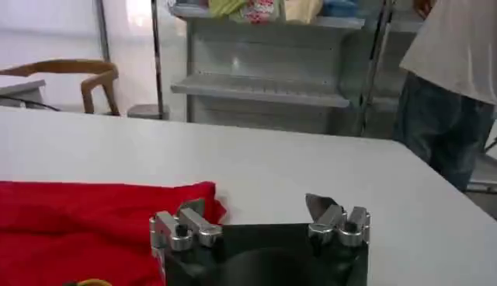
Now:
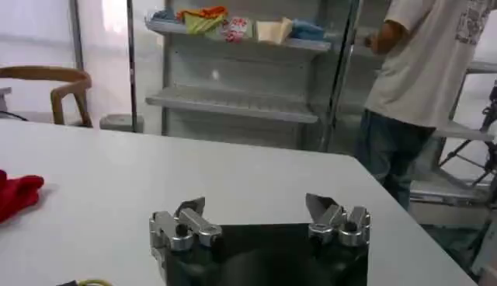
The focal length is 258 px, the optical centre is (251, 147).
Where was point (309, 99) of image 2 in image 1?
[339, 82]
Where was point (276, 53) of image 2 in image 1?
[304, 34]
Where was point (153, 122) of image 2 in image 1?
[178, 110]
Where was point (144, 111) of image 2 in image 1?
[170, 100]
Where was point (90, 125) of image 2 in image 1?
[117, 114]
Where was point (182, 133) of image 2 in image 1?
[208, 121]
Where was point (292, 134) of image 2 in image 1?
[321, 120]
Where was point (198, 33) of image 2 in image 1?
[222, 15]
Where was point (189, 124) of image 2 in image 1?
[214, 112]
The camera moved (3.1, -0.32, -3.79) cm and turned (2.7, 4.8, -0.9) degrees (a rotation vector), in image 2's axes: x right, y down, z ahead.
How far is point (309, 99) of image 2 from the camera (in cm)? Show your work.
Same point in image 1: (339, 82)
Lens distortion: small
With the camera's turn undone = (339, 82) rotated by (-2.7, -4.8, 0.9) degrees = (316, 97)
Shift in x = 316 - 309 = 7 px, too small to triangulate
Depth by eye: about 163.0 cm
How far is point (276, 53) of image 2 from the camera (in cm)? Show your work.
Same point in image 1: (304, 34)
Lens distortion: small
With the camera's turn undone = (304, 34) rotated by (-2.7, -4.8, 0.9) degrees = (283, 50)
Shift in x = 283 - 276 = 7 px, too small to triangulate
Depth by eye: about 155.8 cm
